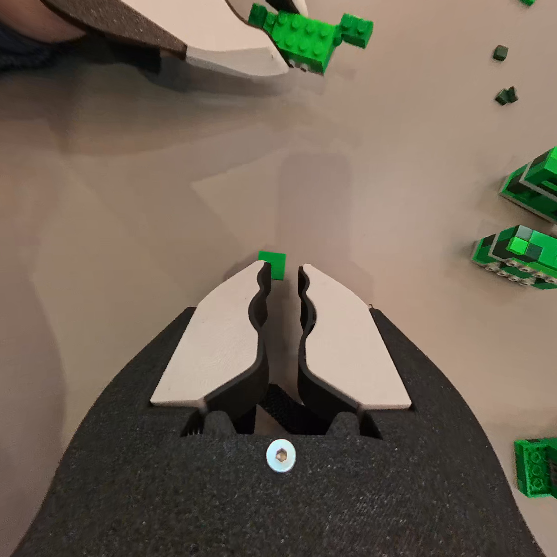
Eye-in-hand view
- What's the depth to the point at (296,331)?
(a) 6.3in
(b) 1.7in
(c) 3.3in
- (a) 6.3in
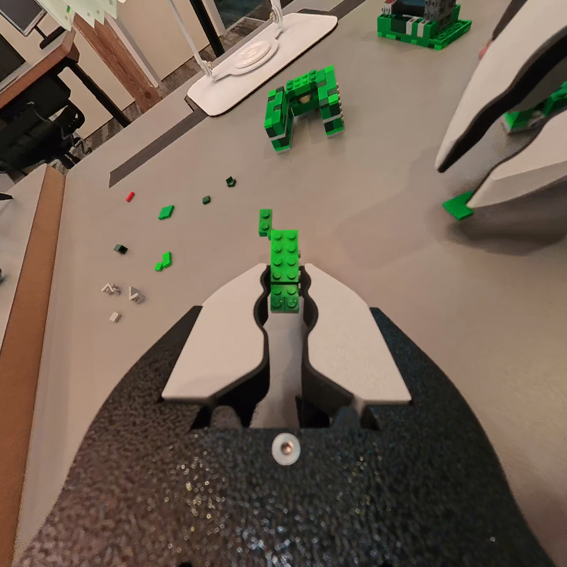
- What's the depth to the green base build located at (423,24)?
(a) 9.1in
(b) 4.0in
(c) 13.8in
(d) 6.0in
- (a) 9.1in
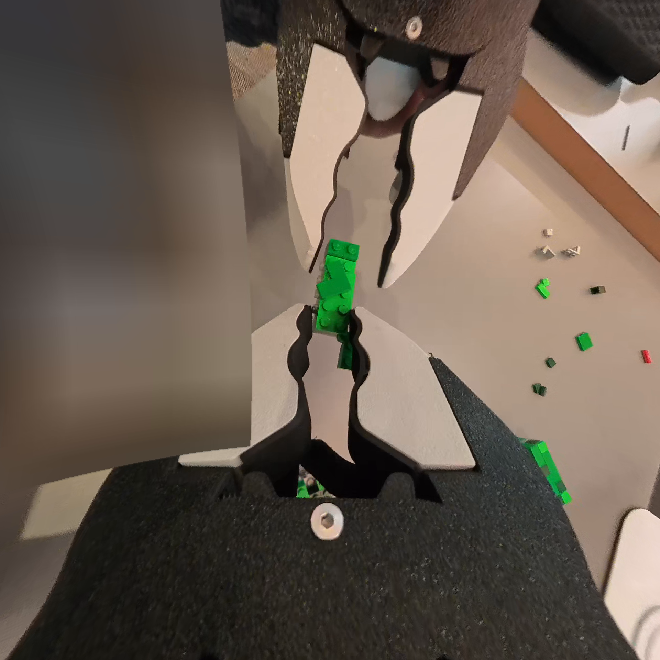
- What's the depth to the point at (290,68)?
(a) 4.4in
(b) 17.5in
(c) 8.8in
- (a) 4.4in
